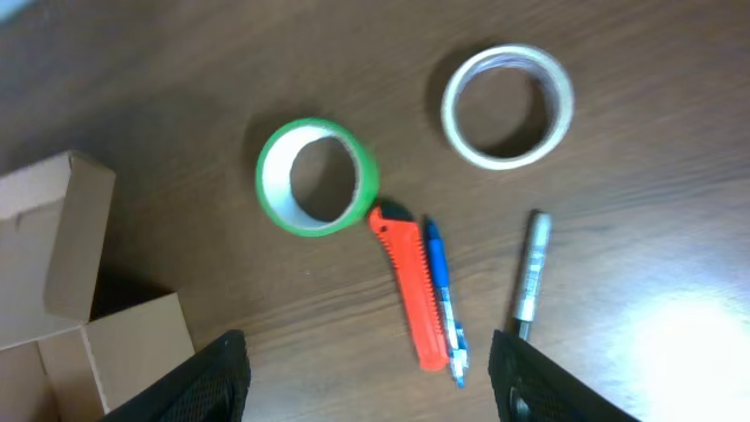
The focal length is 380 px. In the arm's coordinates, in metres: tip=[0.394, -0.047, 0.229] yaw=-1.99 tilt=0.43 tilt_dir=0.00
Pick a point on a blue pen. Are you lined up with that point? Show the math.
Blue pen: at (436, 253)
Where the gripper would land: (422, 242)
Offset right in the image ≈ 0.012 m
Offset up in the image ≈ -0.009 m
Image right, in the arm's axes = (cos(yaw), sin(yaw)) = (cos(-1.99), sin(-1.99)) = (-0.407, -0.913)
Image up, in the arm's axes = (-sin(yaw), cos(yaw)) = (0.913, -0.407)
Move = offset right × image right + offset up × image up = 0.012 × (-0.407, -0.913) + (-0.009) × (0.913, -0.407) = (-0.013, -0.007) m
Target = tip + move = (0.394, -0.047) + (-0.013, -0.007) = (0.381, -0.054) m
Distance to move = √((-0.013)² + (-0.007)²) = 0.015 m
Lined up (within 0.02 m)? 0.015 < 0.02, so yes
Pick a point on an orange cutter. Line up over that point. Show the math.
Orange cutter: at (394, 226)
Where the gripper would land: (422, 242)
Offset right in the image ≈ -0.023 m
Offset up in the image ≈ 0.013 m
Image right, in the arm's axes = (cos(yaw), sin(yaw)) = (cos(-1.99), sin(-1.99)) = (-0.407, -0.913)
Image up, in the arm's axes = (-sin(yaw), cos(yaw)) = (0.913, -0.407)
Move = offset right × image right + offset up × image up = -0.023 × (-0.407, -0.913) + 0.013 × (0.913, -0.407) = (0.021, 0.016) m
Target = tip + move = (0.394, -0.047) + (0.021, 0.016) = (0.415, -0.031) m
Distance to move = √(0.021² + 0.016²) = 0.026 m
Lined up before moving (within 0.02 m)? 0.026 ≥ 0.02, so no
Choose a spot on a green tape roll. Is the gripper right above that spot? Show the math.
Green tape roll: at (306, 130)
Where the gripper would land: (422, 242)
Offset right in the image ≈ -0.090 m
Offset up in the image ≈ 0.088 m
Image right, in the arm's axes = (cos(yaw), sin(yaw)) = (cos(-1.99), sin(-1.99)) = (-0.407, -0.913)
Image up, in the arm's axes = (-sin(yaw), cos(yaw)) = (0.913, -0.407)
Move = offset right × image right + offset up × image up = -0.090 × (-0.407, -0.913) + 0.088 × (0.913, -0.407) = (0.117, 0.046) m
Target = tip + move = (0.394, -0.047) + (0.117, 0.046) = (0.511, -0.001) m
Distance to move = √(0.117² + 0.046²) = 0.126 m
Lined up (within 0.02 m)? 0.126 ≥ 0.02, so no
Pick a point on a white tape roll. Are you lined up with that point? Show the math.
White tape roll: at (519, 56)
Where the gripper would land: (422, 242)
Offset right in the image ≈ 0.072 m
Offset up in the image ≈ 0.144 m
Image right, in the arm's axes = (cos(yaw), sin(yaw)) = (cos(-1.99), sin(-1.99)) = (-0.407, -0.913)
Image up, in the arm's axes = (-sin(yaw), cos(yaw)) = (0.913, -0.407)
Move = offset right × image right + offset up × image up = 0.072 × (-0.407, -0.913) + 0.144 × (0.913, -0.407) = (0.102, -0.124) m
Target = tip + move = (0.394, -0.047) + (0.102, -0.124) = (0.496, -0.171) m
Distance to move = √(0.102² + (-0.124)²) = 0.161 m
Lined up (within 0.02 m)? 0.161 ≥ 0.02, so no
